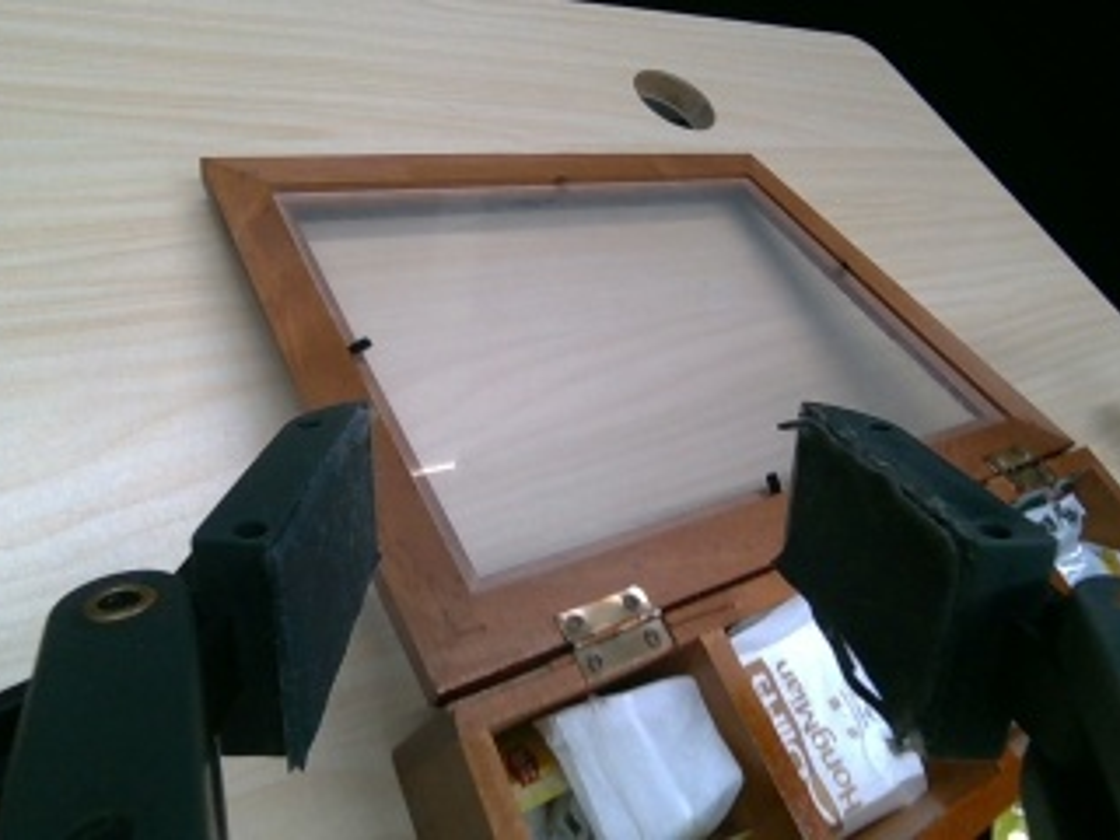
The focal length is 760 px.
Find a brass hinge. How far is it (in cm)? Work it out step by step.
Position in the image: (617, 635)
Edges: (600, 598), (629, 662)
Span in the image = √((629 − 600)² + (662 − 598)²) = 70 px
Real span ≈ 1.5 cm
Depth = focal length × real span / span in the image = 760 × 1.5 / 70 = 16.3 cm
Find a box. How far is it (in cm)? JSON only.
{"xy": [586, 313], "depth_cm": 29.4}
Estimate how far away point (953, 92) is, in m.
0.684
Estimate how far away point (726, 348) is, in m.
0.312
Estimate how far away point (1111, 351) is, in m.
0.435
